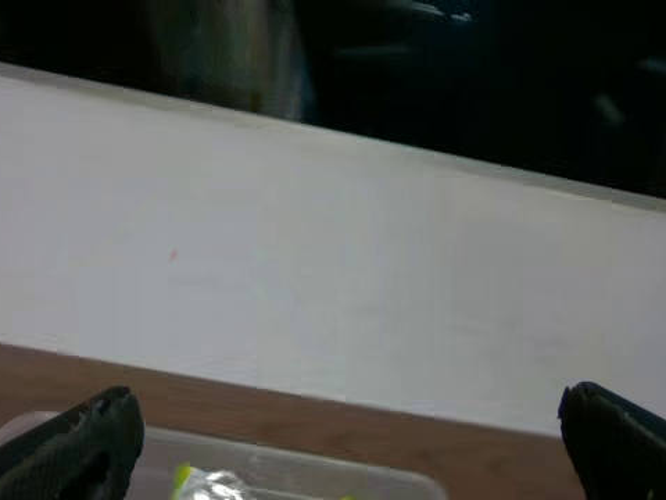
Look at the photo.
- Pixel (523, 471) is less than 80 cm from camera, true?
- Yep.
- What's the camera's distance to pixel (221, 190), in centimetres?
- Roughly 61.0 cm.
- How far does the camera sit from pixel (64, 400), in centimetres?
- Roughly 52.9 cm.
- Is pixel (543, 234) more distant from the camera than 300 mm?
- Yep.
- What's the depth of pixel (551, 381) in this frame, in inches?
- Roughly 25.4 in.
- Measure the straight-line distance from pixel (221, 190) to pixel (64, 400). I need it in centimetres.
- Roughly 31.2 cm.
